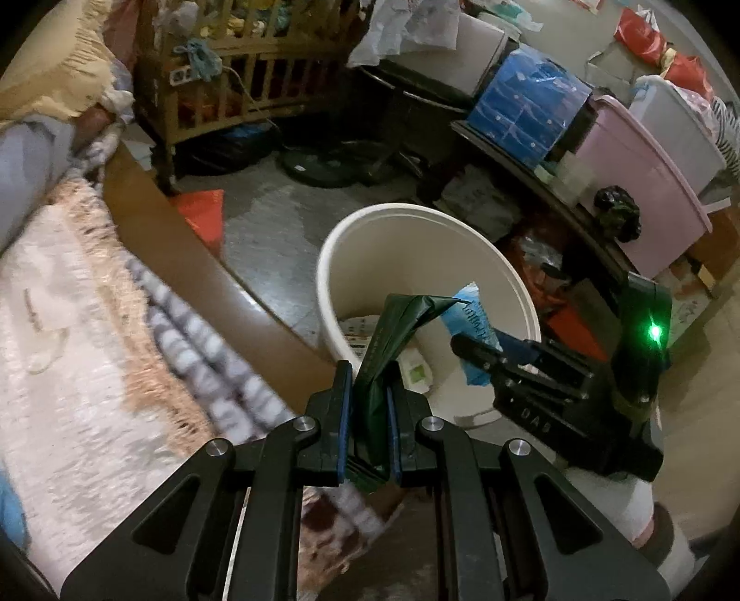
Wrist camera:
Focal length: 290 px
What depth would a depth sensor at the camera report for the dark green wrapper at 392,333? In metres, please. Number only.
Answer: 0.114
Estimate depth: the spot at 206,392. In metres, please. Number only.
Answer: 0.145
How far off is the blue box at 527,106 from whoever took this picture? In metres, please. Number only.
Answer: 0.598
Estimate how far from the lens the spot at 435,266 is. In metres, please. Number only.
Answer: 0.407
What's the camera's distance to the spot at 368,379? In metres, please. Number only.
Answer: 0.107
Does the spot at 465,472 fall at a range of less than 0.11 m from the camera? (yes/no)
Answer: Yes
